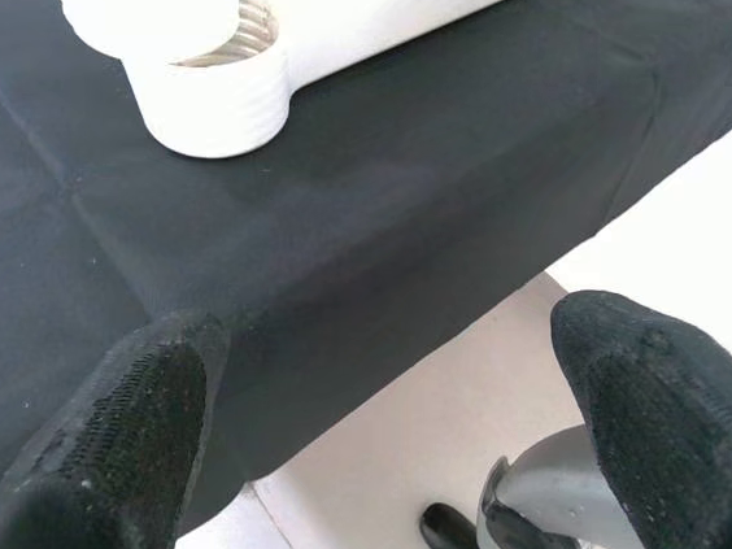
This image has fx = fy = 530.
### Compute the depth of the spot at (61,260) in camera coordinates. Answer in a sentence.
From the lens, the spot at (61,260) is about 19.1 cm away.

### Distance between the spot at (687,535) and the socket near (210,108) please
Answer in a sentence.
A string stretched from the spot at (687,535) to the socket near (210,108) would measure 19.6 cm.

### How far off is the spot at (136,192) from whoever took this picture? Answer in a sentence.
In camera coordinates, the spot at (136,192) has a depth of 21.1 cm.

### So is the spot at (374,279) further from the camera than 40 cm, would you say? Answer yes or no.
no

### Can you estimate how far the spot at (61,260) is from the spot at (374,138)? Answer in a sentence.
A straight line from the spot at (374,138) to the spot at (61,260) would be 14.3 cm long.

